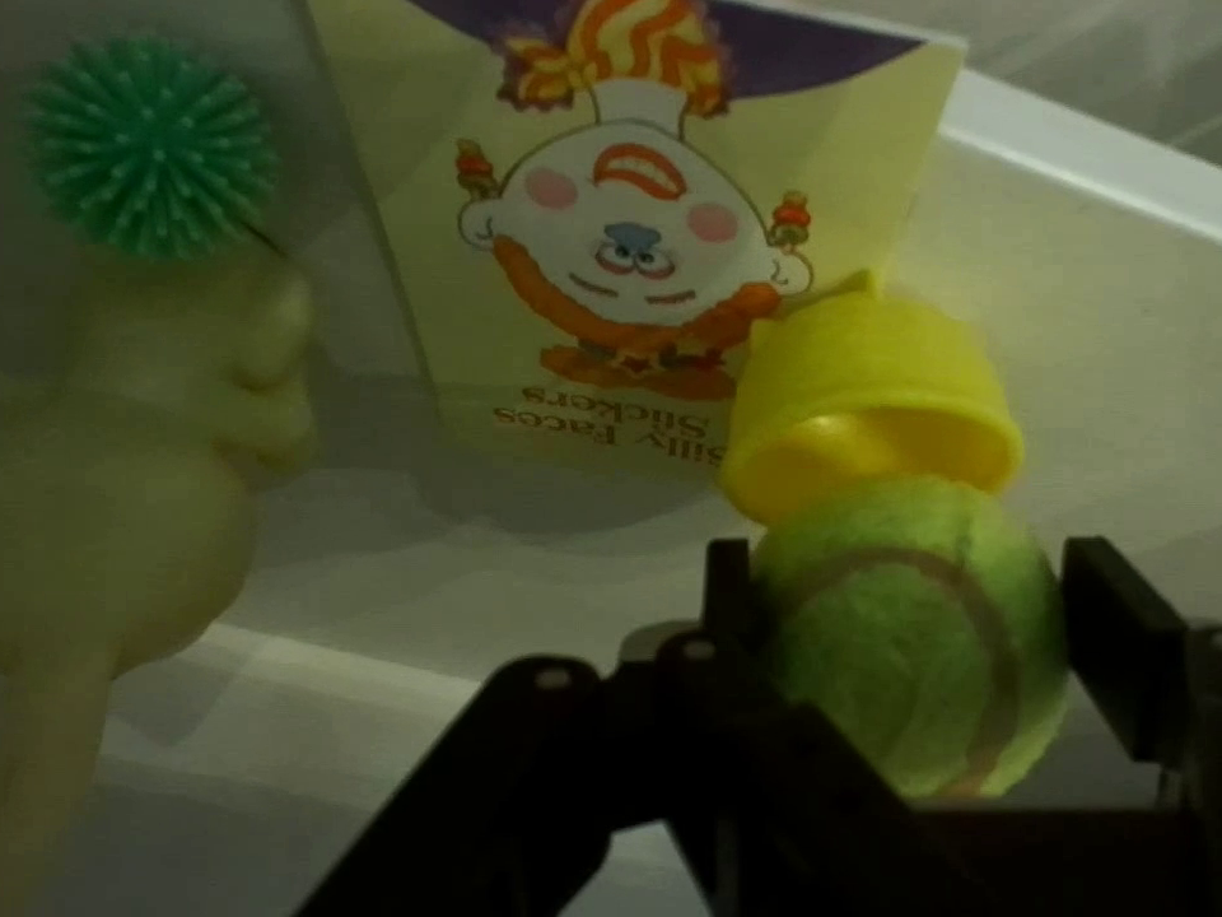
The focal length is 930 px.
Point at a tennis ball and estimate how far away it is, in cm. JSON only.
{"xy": [909, 637], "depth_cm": 13.8}
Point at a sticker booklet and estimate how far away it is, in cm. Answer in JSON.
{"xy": [635, 256], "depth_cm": 18.8}
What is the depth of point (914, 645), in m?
0.138
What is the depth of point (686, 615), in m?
0.364
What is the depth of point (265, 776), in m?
0.452
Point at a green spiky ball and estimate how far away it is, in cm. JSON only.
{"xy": [152, 147], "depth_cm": 15.4}
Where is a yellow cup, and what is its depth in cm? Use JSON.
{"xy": [871, 383], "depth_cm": 16.2}
